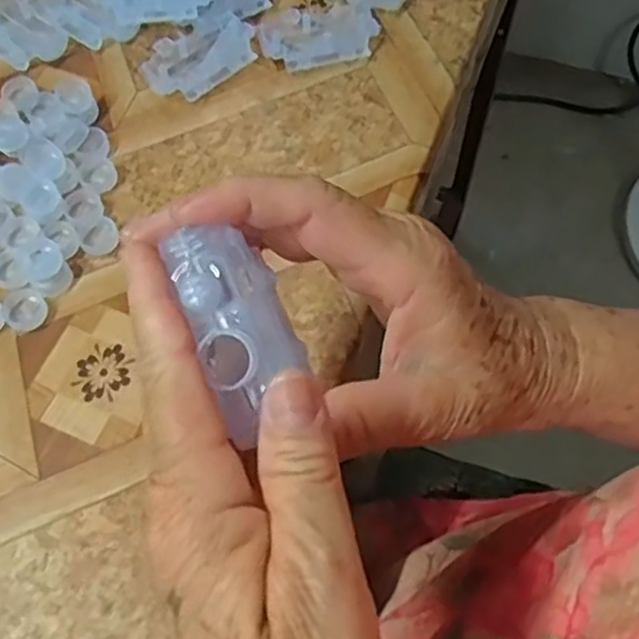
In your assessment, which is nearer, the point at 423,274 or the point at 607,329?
the point at 423,274

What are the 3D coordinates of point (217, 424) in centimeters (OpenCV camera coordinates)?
(-2.8, 2.9, 20.3)

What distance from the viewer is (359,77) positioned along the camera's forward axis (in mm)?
440

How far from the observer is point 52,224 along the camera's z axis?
38.0 centimetres

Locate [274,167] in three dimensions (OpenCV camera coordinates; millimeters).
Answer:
(-25, -84, 404)

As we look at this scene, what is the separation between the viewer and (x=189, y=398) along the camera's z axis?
0.668 ft

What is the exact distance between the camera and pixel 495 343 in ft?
0.824

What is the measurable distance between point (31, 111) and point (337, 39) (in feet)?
0.612

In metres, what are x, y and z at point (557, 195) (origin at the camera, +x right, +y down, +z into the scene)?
(0.477, -0.249, 1.490)

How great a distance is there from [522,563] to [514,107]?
136.3cm

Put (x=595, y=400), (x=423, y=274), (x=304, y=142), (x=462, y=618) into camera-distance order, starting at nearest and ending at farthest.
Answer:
(x=423, y=274), (x=595, y=400), (x=462, y=618), (x=304, y=142)

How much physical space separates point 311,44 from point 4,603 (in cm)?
33.8

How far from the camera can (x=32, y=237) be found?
376 millimetres

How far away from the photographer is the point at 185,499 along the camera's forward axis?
0.189m

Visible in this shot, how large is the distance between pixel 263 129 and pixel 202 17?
3.65 inches

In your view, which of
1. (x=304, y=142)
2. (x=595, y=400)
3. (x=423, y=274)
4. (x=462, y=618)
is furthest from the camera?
(x=304, y=142)

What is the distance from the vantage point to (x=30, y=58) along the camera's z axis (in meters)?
0.441

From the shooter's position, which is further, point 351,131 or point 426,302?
point 351,131

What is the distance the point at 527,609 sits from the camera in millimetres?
297

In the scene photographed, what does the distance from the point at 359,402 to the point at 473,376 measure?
0.042 meters

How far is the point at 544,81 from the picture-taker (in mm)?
1678

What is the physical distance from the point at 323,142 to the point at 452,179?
0.865 metres

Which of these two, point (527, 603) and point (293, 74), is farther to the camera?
point (293, 74)
